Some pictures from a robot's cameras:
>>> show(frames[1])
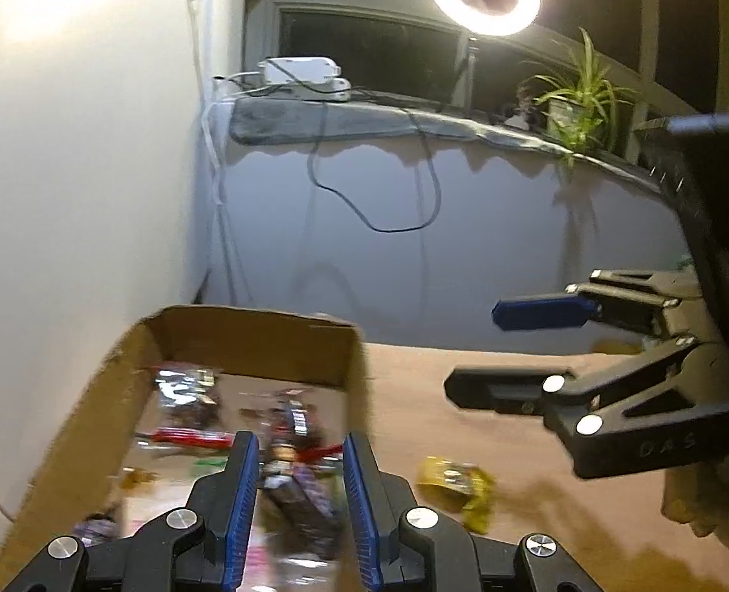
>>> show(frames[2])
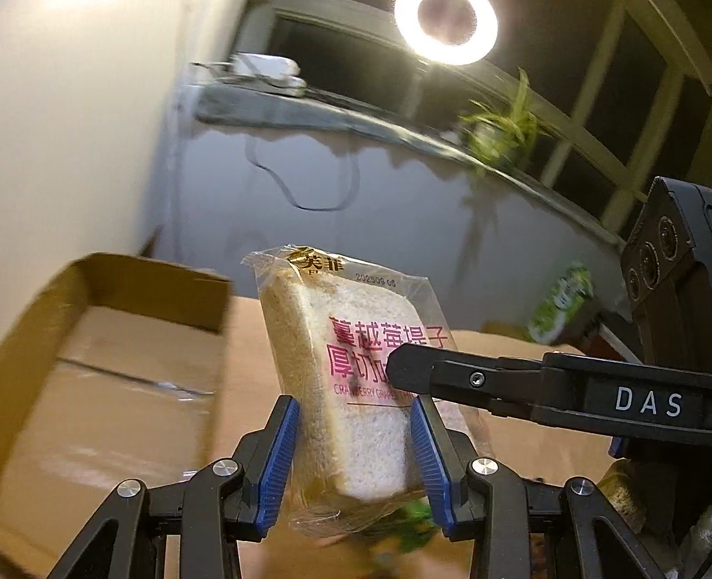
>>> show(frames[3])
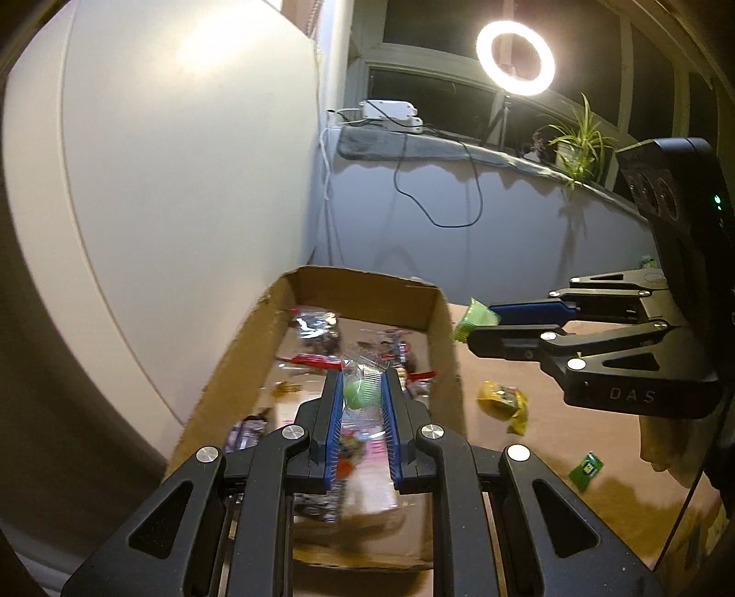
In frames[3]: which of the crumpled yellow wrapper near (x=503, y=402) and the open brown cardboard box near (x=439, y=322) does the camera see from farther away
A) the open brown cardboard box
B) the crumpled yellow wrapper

A) the open brown cardboard box

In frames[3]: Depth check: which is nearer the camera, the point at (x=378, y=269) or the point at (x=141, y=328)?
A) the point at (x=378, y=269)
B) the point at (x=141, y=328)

B) the point at (x=141, y=328)

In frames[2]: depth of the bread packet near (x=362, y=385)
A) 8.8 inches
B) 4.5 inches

B) 4.5 inches

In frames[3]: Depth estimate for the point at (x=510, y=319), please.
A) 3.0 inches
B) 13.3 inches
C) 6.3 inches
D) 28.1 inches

C) 6.3 inches

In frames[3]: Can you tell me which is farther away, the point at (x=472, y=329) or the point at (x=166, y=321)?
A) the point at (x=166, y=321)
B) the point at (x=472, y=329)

A) the point at (x=166, y=321)

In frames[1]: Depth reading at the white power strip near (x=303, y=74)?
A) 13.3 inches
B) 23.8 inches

B) 23.8 inches

